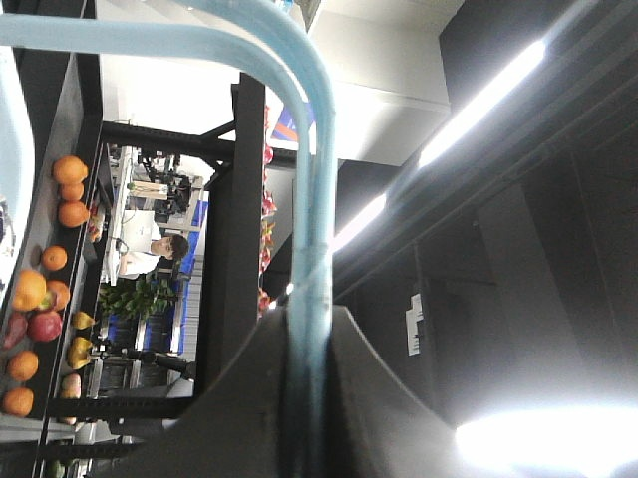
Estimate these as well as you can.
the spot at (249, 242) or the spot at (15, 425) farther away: the spot at (249, 242)
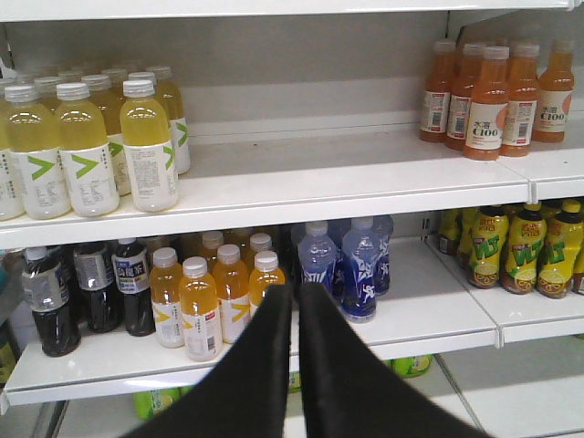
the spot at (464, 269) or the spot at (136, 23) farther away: the spot at (464, 269)
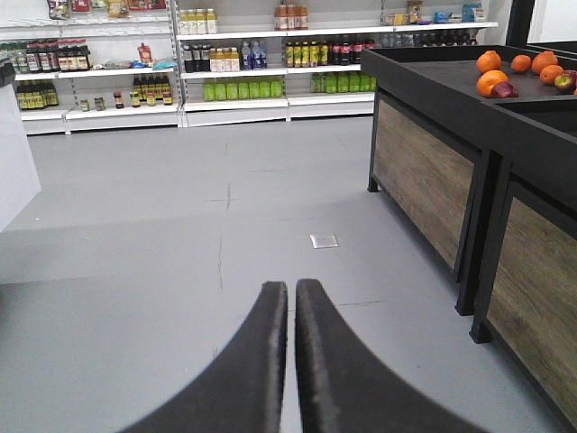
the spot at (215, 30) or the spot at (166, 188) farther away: the spot at (215, 30)
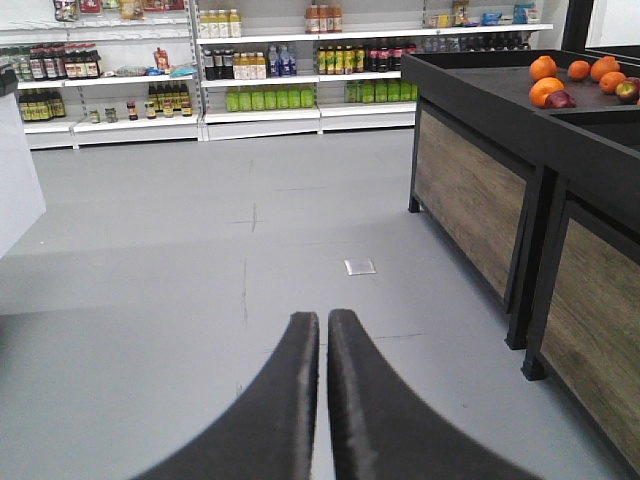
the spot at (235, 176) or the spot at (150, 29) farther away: the spot at (150, 29)
